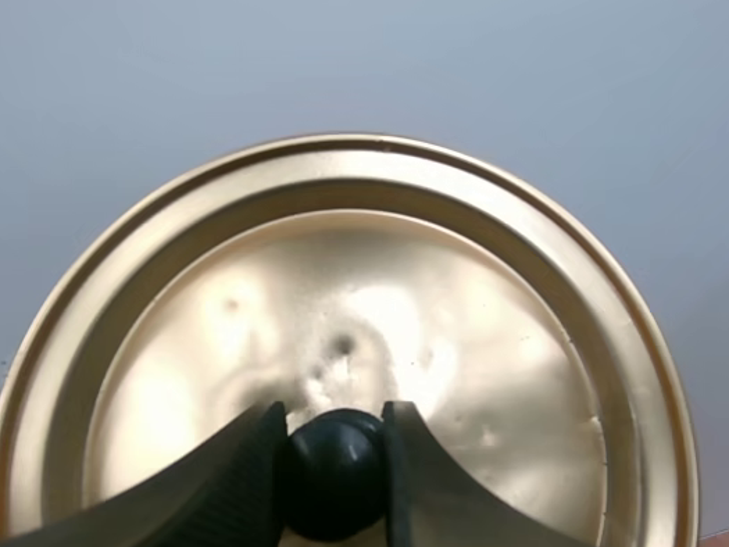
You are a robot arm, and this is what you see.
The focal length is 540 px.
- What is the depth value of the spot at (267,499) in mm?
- about 109 mm
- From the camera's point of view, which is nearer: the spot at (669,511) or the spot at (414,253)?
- the spot at (669,511)
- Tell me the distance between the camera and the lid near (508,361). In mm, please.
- about 145 mm
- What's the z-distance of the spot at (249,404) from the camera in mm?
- about 144 mm
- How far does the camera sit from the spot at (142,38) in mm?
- about 287 mm
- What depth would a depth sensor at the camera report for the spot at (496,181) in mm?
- about 146 mm
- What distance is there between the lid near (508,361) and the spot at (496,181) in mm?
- about 49 mm
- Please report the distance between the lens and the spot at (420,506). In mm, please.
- about 70 mm
